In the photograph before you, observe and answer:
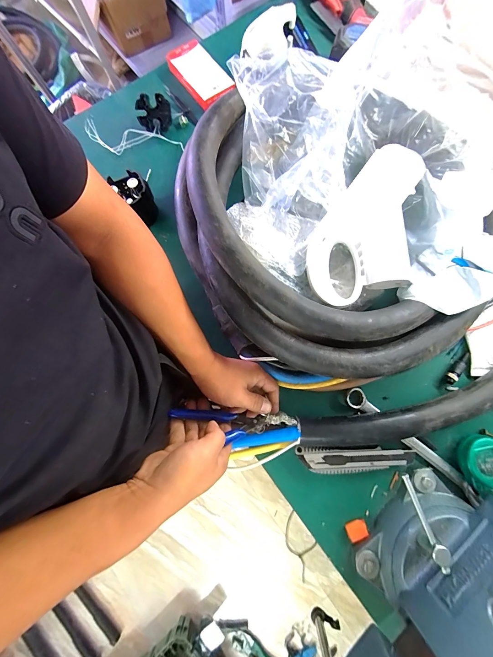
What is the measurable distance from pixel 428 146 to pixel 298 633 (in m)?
1.639

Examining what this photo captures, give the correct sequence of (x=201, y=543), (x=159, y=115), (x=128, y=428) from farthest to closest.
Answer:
(x=201, y=543), (x=159, y=115), (x=128, y=428)

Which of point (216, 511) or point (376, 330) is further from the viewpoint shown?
point (216, 511)

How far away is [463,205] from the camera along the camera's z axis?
1.284 ft

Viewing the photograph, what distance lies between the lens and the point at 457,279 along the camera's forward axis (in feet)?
1.254

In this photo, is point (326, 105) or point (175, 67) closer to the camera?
point (326, 105)

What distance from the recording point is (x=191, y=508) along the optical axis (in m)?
1.229

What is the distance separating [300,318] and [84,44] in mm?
2132

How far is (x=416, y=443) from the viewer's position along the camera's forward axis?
42.6 centimetres

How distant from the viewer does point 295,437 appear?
0.403 meters

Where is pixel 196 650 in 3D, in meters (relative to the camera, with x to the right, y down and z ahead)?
(-0.177, 1.118, 1.073)

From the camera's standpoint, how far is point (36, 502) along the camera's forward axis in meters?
0.243

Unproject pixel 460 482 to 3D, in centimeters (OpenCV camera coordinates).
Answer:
(30.9, 22.0, 42.3)

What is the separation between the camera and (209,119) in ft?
1.187

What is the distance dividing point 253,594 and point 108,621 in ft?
1.867

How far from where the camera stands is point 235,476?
1.249m

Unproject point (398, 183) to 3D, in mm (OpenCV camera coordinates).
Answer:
(228, -220, 397)

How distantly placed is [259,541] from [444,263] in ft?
4.191

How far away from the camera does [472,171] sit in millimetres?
396

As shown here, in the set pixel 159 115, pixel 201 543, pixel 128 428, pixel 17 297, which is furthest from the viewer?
pixel 201 543

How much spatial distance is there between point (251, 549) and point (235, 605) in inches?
7.88

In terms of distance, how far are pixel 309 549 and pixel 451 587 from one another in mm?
1074

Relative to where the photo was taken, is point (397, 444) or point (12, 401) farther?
point (397, 444)
